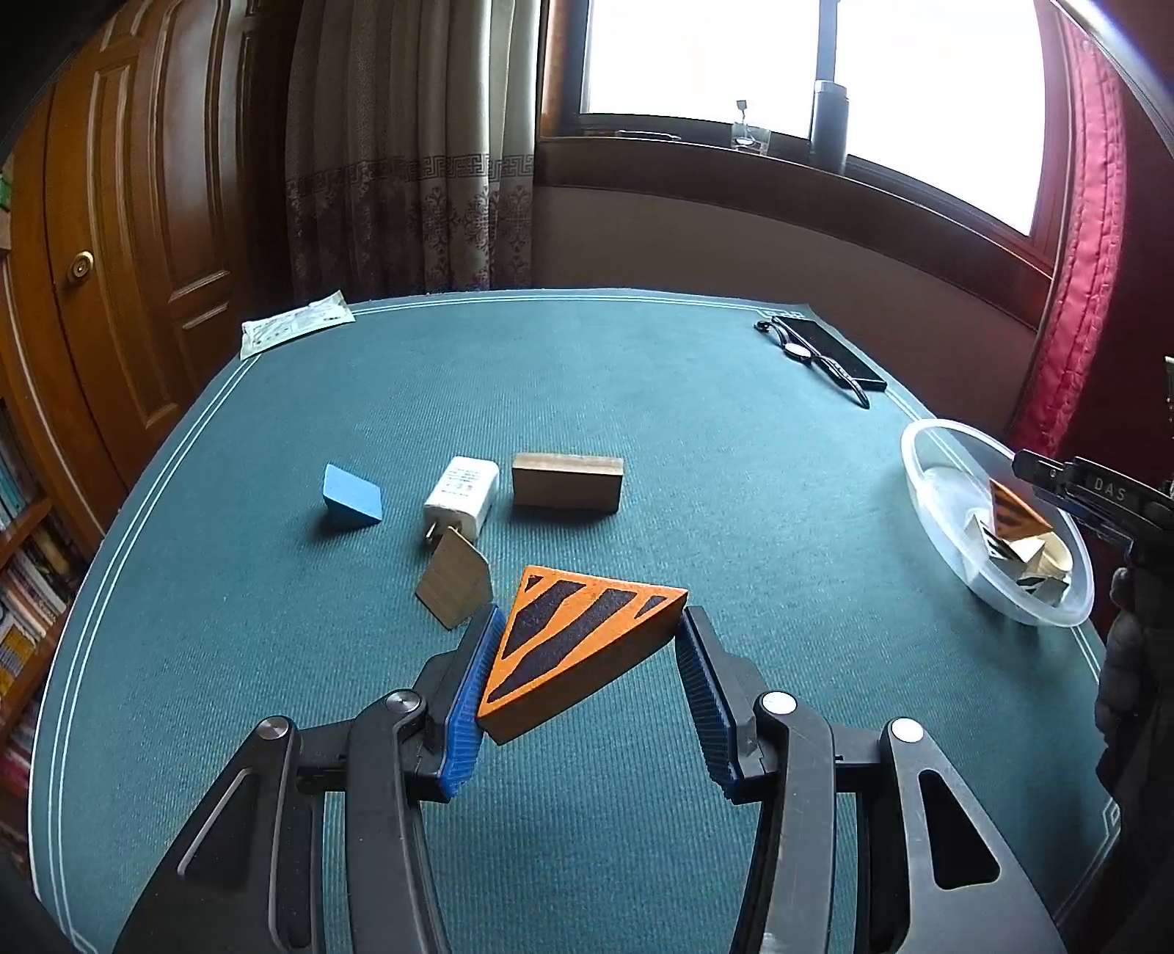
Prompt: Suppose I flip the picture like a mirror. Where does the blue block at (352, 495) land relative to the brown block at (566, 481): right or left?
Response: right

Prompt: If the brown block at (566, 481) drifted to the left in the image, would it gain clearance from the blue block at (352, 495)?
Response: no

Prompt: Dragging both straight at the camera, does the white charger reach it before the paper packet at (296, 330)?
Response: yes

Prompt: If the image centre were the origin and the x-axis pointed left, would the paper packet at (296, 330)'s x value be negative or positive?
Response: positive

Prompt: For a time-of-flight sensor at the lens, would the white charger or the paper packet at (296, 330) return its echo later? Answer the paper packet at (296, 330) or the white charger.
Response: the paper packet

